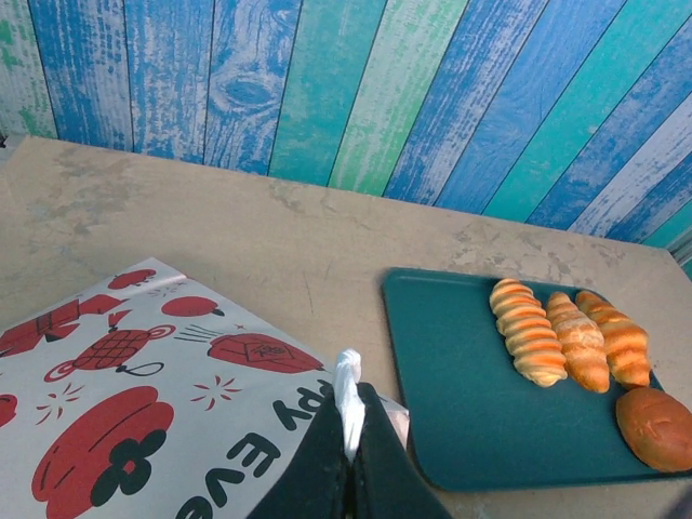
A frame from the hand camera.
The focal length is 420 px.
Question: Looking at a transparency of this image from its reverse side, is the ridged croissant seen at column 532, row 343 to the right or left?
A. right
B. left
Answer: B.

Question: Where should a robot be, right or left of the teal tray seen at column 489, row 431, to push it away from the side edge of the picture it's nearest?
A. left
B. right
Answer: B.

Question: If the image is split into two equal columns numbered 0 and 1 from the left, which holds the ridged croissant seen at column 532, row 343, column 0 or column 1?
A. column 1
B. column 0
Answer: A.

